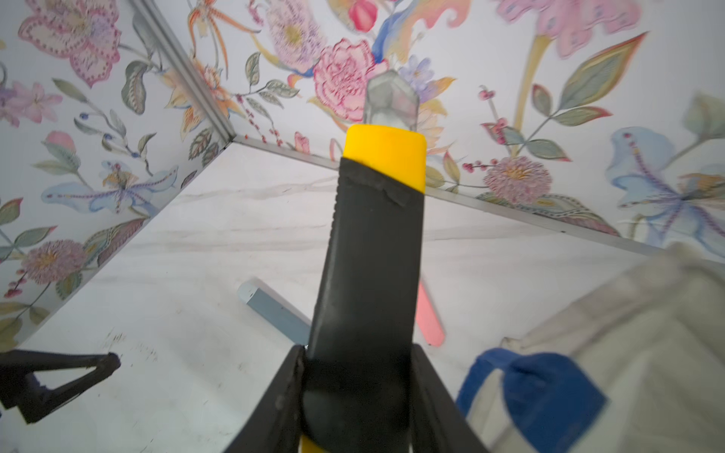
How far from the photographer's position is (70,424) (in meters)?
0.347

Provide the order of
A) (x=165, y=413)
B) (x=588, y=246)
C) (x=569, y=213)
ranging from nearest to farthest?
(x=165, y=413) → (x=588, y=246) → (x=569, y=213)

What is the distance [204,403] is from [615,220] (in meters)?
0.623

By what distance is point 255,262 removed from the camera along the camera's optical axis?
0.446 metres

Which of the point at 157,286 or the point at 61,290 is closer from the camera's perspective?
the point at 157,286

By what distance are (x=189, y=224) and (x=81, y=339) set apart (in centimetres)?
23.3

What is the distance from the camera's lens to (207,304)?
41.6 centimetres

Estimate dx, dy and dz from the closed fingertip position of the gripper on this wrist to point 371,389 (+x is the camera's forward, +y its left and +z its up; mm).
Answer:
(-22, -4, 4)

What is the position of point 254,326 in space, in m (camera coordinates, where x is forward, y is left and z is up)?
(0.380, 0.150, -0.153)

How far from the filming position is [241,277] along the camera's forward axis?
17.07 inches

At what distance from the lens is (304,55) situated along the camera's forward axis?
448 mm

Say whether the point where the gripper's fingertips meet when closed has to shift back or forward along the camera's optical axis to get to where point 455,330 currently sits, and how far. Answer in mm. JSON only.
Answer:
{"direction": "forward", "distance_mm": 231}

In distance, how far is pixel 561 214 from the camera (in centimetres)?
40.5

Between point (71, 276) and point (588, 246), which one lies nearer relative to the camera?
point (588, 246)

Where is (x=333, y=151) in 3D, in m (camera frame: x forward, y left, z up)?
(0.577, 0.046, 0.141)

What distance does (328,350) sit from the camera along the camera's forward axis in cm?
7.6

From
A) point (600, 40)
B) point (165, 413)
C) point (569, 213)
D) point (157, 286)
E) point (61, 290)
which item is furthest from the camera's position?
point (61, 290)

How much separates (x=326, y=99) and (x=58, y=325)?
0.606m

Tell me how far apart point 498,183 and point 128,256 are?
0.711 meters

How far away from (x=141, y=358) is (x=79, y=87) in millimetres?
470

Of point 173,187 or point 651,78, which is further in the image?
point 173,187

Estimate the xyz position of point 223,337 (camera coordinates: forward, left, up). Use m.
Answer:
(0.378, 0.196, -0.168)

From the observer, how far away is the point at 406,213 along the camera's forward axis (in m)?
0.088

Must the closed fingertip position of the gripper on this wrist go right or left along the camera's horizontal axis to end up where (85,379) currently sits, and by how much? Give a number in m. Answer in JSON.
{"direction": "left", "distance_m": 0.259}

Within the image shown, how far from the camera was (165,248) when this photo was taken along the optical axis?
19.73 inches

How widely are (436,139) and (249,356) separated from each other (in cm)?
42.3

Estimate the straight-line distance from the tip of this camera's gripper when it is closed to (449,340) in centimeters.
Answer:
27.4
